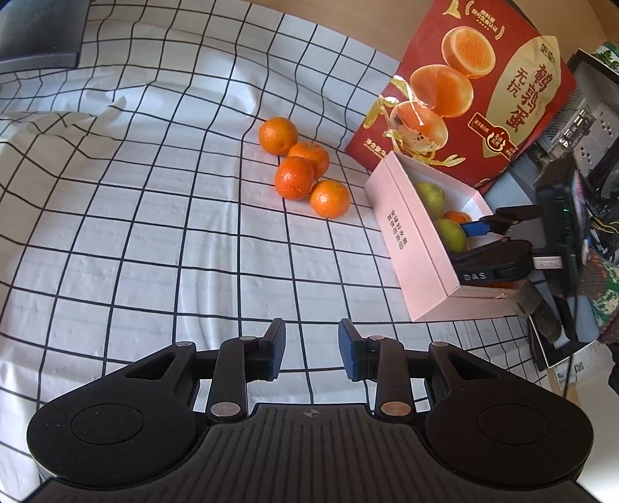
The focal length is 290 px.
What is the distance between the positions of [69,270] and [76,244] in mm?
24

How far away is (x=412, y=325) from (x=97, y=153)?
1.228 feet

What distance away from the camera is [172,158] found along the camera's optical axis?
273 millimetres

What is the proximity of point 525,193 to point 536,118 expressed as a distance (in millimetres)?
138

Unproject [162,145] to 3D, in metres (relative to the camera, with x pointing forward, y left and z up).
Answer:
(0.278, 0.165, 0.123)

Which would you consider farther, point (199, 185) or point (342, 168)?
point (342, 168)

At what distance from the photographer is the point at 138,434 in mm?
46

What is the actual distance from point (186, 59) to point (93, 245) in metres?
0.246

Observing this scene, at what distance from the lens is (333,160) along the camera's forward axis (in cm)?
39.7

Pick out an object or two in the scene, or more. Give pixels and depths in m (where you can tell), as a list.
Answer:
- pear [450,234]: 0.298 m
- checked cloth [135,231]: 0.207 m
- small screen [560,216]
- tall red egg carton [464,96]: 0.301 m
- pink box [409,247]: 0.287 m

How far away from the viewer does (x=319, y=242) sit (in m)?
0.285

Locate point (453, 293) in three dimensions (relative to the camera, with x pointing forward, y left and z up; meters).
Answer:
(0.232, -0.127, -0.035)

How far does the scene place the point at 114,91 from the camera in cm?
24.9

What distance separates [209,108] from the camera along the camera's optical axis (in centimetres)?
29.4

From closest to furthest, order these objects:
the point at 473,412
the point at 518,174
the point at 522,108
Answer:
the point at 473,412
the point at 522,108
the point at 518,174

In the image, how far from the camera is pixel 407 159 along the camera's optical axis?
347 mm

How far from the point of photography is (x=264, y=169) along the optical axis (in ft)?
1.056

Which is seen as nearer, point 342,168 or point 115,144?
point 115,144
